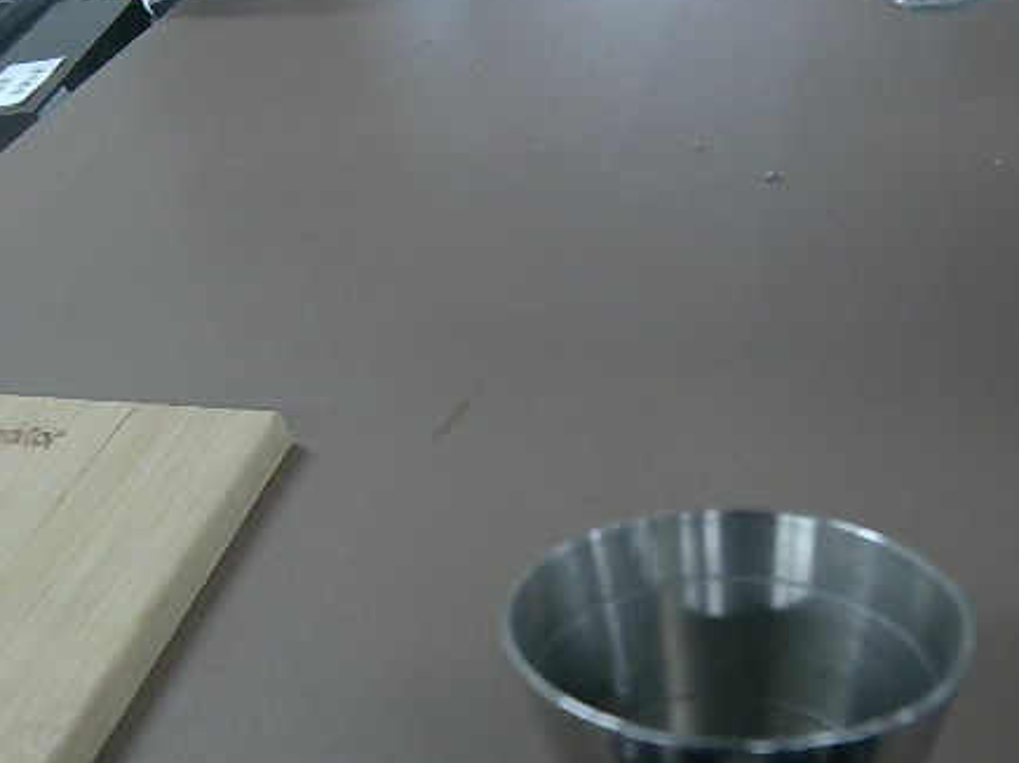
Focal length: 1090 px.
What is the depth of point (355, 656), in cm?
34.6
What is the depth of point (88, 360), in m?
0.488
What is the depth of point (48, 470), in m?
0.408
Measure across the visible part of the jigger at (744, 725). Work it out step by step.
Real span ≈ 3.8 cm
Edge pixels: (543, 725), (937, 725)
Span in the image = 937 - 543 = 394 px
